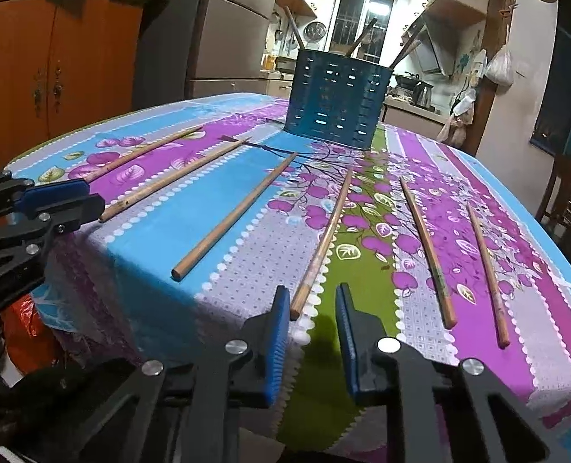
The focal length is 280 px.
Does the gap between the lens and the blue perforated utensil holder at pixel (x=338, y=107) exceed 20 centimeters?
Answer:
Yes
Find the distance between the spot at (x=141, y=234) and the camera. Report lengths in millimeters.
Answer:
Looks like 165 millimeters.
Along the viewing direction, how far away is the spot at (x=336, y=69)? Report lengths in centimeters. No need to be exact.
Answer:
Close to 35 centimeters.
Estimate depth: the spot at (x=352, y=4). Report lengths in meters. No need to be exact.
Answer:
Around 2.63 meters.
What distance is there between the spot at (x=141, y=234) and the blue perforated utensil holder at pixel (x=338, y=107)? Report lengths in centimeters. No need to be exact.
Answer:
My estimate is 34 centimeters.
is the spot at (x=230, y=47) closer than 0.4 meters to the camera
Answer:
No
